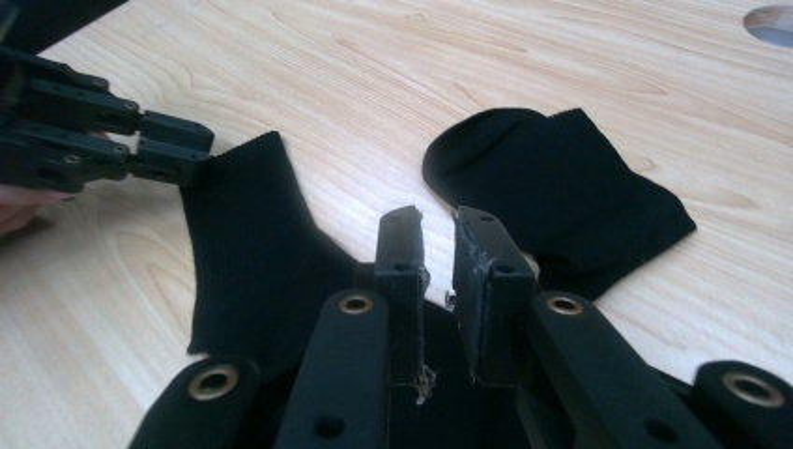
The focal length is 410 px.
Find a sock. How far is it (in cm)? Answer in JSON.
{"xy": [530, 167], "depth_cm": 23.8}
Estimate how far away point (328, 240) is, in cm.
23.4
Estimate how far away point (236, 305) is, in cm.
21.6
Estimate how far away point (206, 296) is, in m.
0.222
